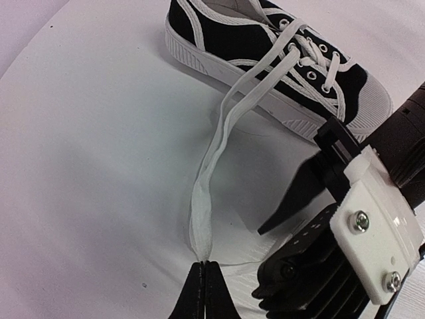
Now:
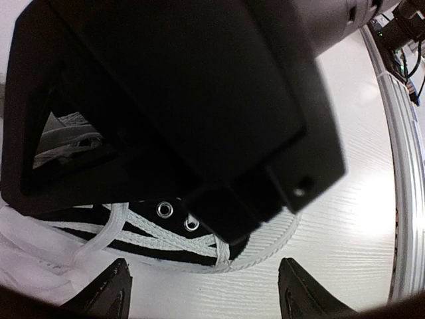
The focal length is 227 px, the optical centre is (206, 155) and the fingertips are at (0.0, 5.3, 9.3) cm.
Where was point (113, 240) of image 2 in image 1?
[280, 79]
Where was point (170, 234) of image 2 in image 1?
[313, 89]
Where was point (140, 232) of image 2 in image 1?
[296, 81]
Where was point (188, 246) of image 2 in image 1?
[321, 100]
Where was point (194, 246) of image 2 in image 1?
[324, 102]
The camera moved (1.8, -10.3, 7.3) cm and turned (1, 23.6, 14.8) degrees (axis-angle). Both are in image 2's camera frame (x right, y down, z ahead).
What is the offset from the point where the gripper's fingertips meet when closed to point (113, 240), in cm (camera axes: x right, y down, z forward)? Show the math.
Same point in image 1: (280, 79)
Lens distortion: too large to triangulate
Depth ≈ 10.0 cm
Right of the camera ≈ -4.5 cm
Down from the camera ≈ 4.2 cm
Offset = (right, down, depth) − fingertips = (-4.5, 4.2, 10.0) − (0.0, 5.3, 9.3) = (-4.5, -1.1, 0.7) cm
If I closed now, would that point be between the fingertips? maybe
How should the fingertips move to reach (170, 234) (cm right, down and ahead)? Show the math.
Same point in image 1: (313, 89)
Lens distortion: too large to triangulate
Depth ≈ 10.7 cm
Right of the camera ≈ -1.7 cm
Down from the camera ≈ 3.9 cm
Offset = (right, down, depth) − fingertips = (-1.7, 3.9, 10.7) − (0.0, 5.3, 9.3) = (-1.7, -1.4, 1.4) cm
If I closed now, would that point be between the fingertips? no
